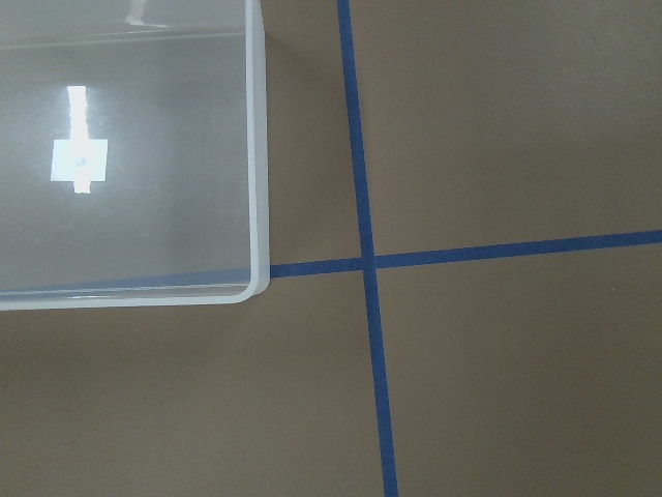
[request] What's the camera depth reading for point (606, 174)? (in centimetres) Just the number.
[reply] 37.7
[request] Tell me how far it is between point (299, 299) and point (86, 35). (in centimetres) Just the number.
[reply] 28.5
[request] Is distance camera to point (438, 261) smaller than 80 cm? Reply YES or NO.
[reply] YES.
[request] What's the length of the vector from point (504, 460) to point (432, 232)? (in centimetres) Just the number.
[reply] 17.6
